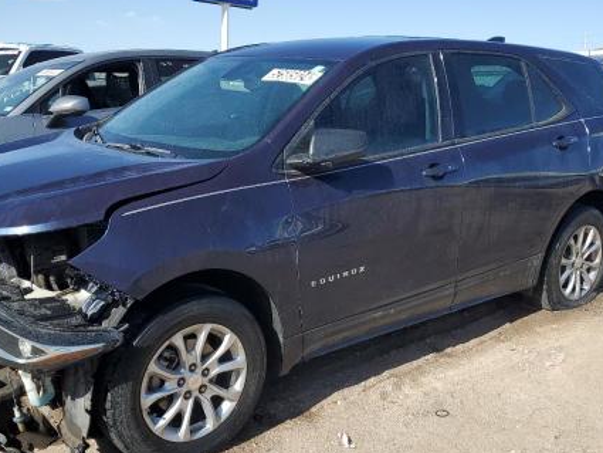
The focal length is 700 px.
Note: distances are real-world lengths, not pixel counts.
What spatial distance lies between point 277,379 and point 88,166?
1.65 metres

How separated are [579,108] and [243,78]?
249cm

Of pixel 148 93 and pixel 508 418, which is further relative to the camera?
pixel 148 93

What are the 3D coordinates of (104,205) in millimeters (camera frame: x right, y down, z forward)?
(-800, -86, 2841)

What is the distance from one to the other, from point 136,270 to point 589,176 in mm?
3434

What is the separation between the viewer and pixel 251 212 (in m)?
3.17

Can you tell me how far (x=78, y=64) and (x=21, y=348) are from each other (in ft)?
14.4

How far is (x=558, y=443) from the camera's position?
11.1 feet

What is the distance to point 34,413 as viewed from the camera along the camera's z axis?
3.16 meters

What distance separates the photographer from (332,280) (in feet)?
11.4

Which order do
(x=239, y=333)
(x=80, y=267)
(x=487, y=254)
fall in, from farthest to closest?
(x=487, y=254)
(x=239, y=333)
(x=80, y=267)

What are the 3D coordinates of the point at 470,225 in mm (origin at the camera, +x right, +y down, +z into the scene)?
(980, -7, 4141)

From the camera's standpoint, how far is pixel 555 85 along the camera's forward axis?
4.91 m

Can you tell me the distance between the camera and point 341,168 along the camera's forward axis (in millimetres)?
3503

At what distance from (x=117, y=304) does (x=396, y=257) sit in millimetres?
1572

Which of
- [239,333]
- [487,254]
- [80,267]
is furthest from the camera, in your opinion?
[487,254]

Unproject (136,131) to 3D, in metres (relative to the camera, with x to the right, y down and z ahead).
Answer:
(-0.91, -0.52, 3.88)

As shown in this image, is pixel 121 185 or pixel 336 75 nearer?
pixel 121 185

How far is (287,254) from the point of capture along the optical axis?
3.27m

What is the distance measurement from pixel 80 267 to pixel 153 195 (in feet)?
1.51

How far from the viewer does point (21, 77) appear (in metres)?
6.65

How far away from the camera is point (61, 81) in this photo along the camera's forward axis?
623 centimetres
